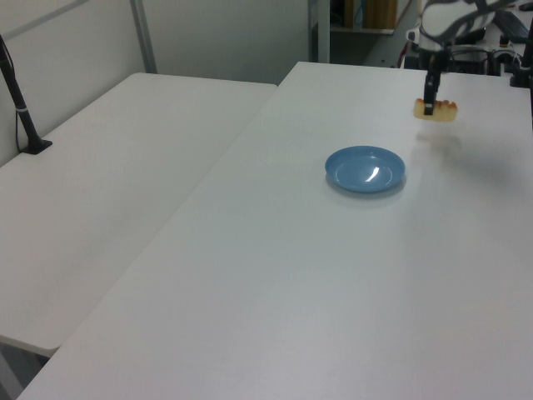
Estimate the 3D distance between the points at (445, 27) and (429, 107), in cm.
28.2
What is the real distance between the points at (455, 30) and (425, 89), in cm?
21.5
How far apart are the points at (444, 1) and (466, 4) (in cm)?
5.5
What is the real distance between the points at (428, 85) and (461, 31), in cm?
19.0
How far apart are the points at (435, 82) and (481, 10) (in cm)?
28.7
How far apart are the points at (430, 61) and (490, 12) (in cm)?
25.9
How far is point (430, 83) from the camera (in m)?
1.28
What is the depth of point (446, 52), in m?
1.27
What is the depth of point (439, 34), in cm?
110.9
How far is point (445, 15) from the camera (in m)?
1.08
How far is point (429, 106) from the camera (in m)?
1.33
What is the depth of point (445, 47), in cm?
124.1
